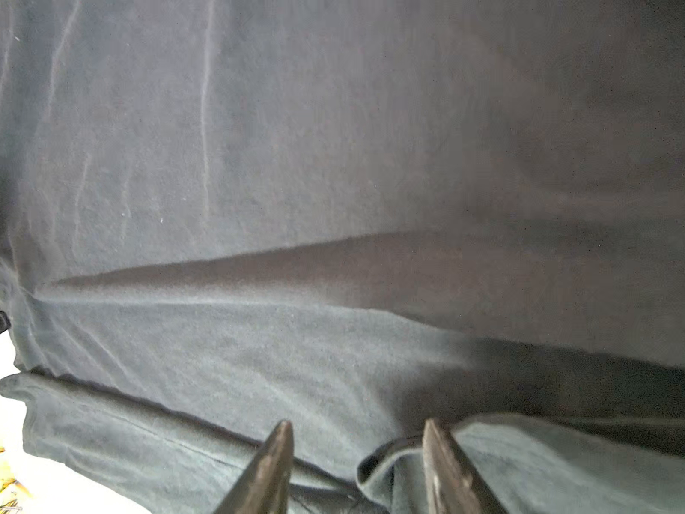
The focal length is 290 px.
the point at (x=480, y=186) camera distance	105 millimetres.
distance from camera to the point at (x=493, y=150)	101 millimetres.
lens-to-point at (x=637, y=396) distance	90 millimetres.
